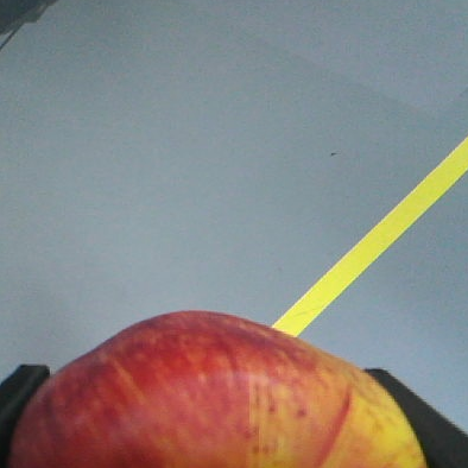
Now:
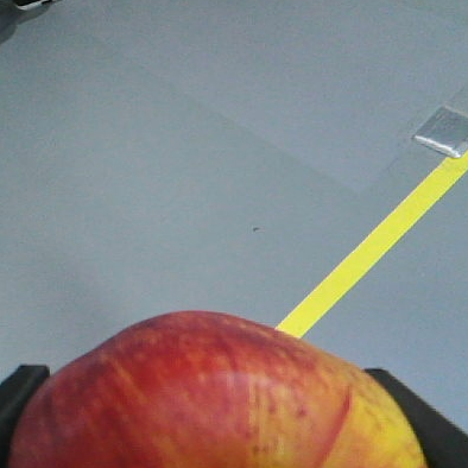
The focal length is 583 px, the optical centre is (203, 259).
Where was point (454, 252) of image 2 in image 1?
out of view
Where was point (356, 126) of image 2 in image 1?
[431, 56]
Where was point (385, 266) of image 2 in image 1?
[466, 179]
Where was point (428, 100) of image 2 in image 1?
out of view
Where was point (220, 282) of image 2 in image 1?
[300, 198]
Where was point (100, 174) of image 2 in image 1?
[173, 106]
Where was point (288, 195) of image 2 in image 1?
[364, 119]
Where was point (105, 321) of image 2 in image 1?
[187, 236]
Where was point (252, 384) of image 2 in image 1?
moved
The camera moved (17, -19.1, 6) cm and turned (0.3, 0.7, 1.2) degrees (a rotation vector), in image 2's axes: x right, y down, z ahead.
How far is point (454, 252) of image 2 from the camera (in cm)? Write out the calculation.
Same point in image 1: out of view, so can't triangulate
Depth ≈ 117.9 cm
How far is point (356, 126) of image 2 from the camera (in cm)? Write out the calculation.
Same point in image 1: (431, 56)
Lens distortion: small
Without the rotation = (431, 56) rotated by (-0.3, -0.7, -1.2) degrees = (418, 56)
Parallax in y = 56 − 126 = -70 px
Pixels from centre = 56 − 259 = -203 px
Depth = (focal length × move down − pixels from centre × move ahead) ÷ parallax = (583 × (-19.1) − (-203) × 6) ÷ (-70) = (-11135.3 − (-1218)) ÷ (-70) = -9917.3 ÷ (-70) = 141.7 cm
